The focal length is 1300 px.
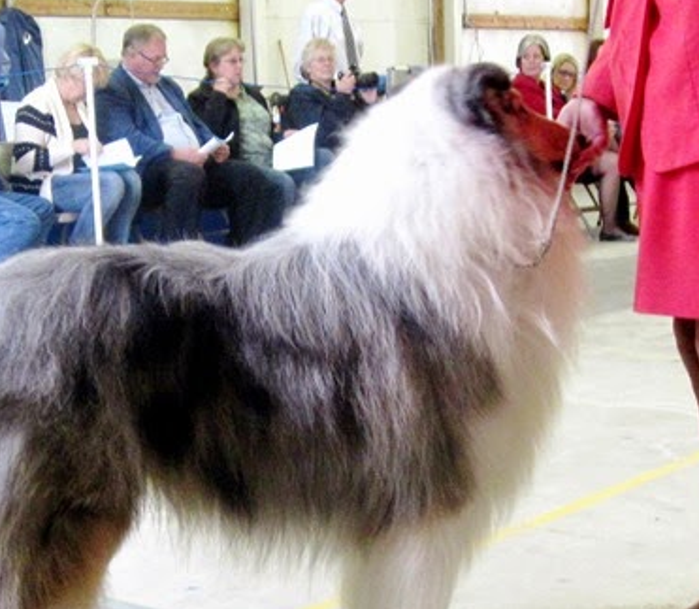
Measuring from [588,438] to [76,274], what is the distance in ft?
7.59

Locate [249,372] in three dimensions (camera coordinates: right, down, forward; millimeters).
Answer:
(-161, 109, 2101)

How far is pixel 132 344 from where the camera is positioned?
2.04 m

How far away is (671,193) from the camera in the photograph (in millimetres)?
2149

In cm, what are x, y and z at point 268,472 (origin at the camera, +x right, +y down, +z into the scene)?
(-13, 27, 214)

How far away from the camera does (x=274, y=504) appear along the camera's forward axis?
2.17m

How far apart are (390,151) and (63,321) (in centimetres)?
61

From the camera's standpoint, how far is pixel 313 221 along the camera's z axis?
225cm

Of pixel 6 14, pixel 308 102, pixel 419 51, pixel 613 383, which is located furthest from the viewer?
pixel 419 51

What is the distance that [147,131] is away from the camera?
6.83 m

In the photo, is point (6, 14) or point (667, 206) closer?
point (667, 206)

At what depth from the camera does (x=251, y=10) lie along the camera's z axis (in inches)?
482

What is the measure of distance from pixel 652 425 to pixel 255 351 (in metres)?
2.35

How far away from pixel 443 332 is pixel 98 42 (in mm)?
9726

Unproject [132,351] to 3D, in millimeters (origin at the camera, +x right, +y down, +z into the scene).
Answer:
(-338, 73, 2035)

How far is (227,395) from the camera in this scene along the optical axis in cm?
210

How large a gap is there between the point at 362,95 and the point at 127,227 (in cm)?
224

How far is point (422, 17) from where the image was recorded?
14478mm

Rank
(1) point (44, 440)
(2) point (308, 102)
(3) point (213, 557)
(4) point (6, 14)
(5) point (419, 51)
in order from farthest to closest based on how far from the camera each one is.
(5) point (419, 51) → (4) point (6, 14) → (2) point (308, 102) → (3) point (213, 557) → (1) point (44, 440)

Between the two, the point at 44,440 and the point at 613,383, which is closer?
the point at 44,440

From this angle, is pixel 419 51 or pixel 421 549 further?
pixel 419 51

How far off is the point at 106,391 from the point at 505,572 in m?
1.26

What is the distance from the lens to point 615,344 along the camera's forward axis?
5.52 metres
